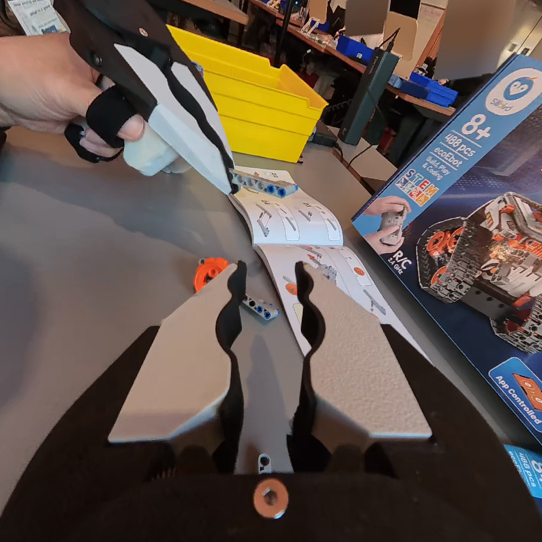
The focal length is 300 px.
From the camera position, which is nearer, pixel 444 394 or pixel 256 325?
pixel 444 394

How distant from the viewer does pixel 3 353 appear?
0.178 m

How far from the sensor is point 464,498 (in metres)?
0.050

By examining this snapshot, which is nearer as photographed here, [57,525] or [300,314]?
[57,525]

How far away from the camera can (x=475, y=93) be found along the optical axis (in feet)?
1.062

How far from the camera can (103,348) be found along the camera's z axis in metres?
0.197

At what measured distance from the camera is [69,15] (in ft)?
0.578

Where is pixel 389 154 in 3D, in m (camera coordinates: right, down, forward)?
(0.971, -0.939, 2.490)

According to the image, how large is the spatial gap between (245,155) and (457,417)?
1.615 feet

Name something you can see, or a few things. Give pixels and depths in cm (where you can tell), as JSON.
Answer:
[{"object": "yellow bin", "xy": [259, 101], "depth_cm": 44.2}, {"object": "orange wheel", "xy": [208, 270]}, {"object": "grey table", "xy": [73, 241], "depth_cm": 25.8}, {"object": "big blue toy box", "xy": [518, 260], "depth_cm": 25.6}]

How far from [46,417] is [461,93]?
306.5cm

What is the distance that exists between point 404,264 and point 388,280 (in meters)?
0.039

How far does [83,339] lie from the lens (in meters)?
0.199

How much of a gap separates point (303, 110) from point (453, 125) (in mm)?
219

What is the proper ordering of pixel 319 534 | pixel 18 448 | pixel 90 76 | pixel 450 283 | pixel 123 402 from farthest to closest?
pixel 450 283 > pixel 90 76 > pixel 18 448 > pixel 123 402 > pixel 319 534

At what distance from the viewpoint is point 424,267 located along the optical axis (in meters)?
0.311

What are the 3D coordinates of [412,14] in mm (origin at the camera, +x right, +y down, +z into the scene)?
(949, -1699, 2101)

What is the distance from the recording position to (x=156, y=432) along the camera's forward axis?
0.063m
